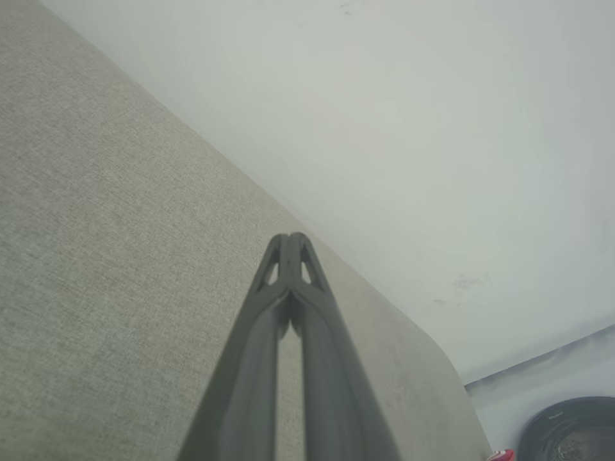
Q: How far away does the dark round door at column 604, row 432 sit from the point where this was shot?
A: 90cm.
Q: Does the spot at column 255, row 120 or the spot at column 50, row 193 sit farther from the camera?
A: The spot at column 255, row 120.
Q: Need depth of the spot at column 539, row 127 from the camera.
A: 61cm.
